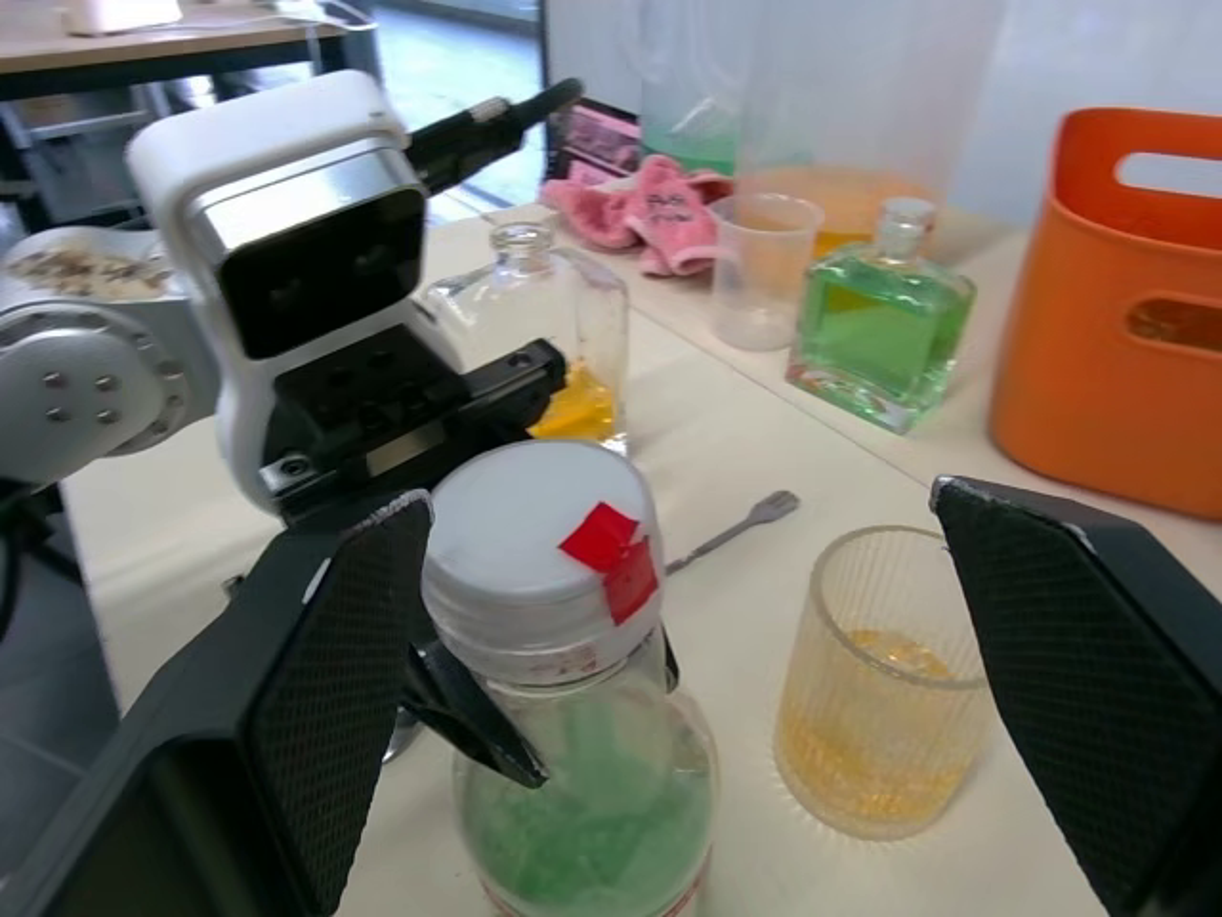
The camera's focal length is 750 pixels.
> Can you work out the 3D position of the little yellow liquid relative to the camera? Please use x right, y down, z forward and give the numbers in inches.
(-0.6, -0.8, 15.2)
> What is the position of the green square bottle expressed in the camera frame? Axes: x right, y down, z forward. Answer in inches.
(6.2, -3.1, 17.0)
